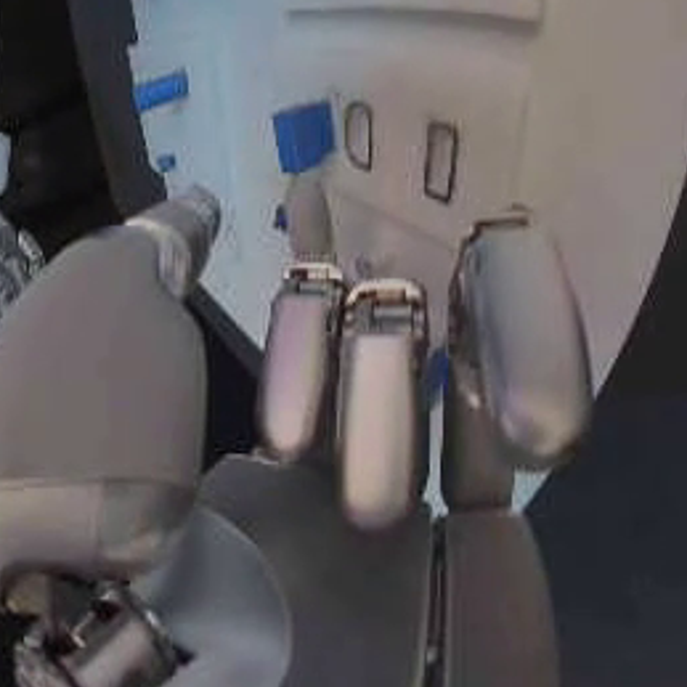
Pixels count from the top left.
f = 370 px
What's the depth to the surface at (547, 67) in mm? 89 millimetres
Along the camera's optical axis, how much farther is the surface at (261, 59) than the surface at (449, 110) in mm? 47 millimetres
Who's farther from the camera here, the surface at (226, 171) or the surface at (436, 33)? The surface at (226, 171)
